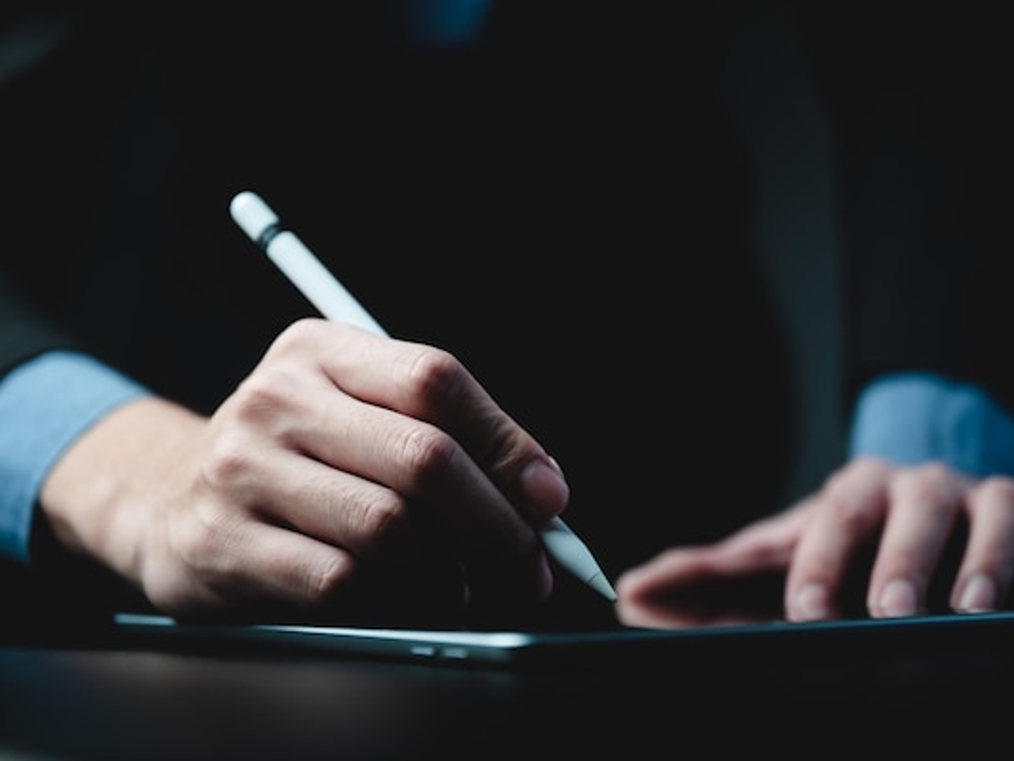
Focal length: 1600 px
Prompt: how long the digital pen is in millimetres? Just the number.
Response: 179

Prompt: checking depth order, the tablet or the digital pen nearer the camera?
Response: tablet

